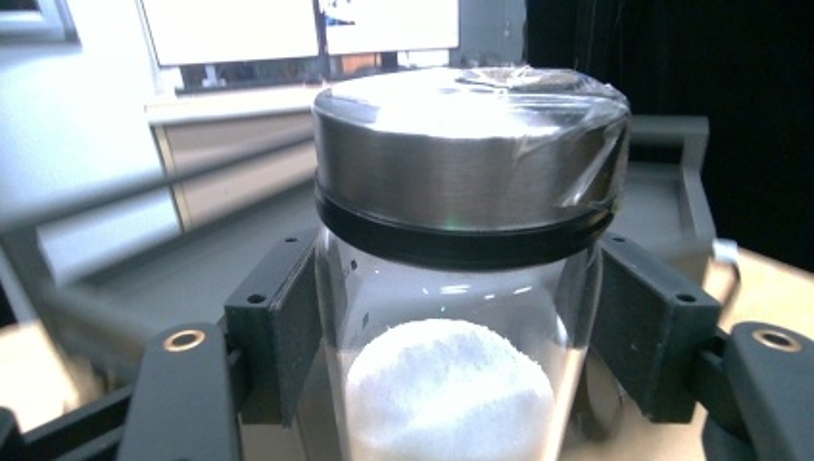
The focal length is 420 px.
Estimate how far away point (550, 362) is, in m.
0.083
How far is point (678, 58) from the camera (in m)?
1.204
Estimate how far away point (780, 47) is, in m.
1.015
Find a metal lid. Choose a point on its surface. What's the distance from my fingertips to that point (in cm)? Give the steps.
Where the fingertips would meet: at (442, 258), depth ≈ 11.4 cm
Metal lid: at (482, 150), depth ≈ 6.0 cm
Forward = object depth − fingertip depth = 6.0 − 11.4 = -5.4 cm
Right of the fingertips ≈ 0.1 cm
Down from the fingertips ≈ -1.9 cm
Distance = √(forward² + right² + down²) = √((-5.4)² + 0.1² + (-1.9)²) = 5.7 cm
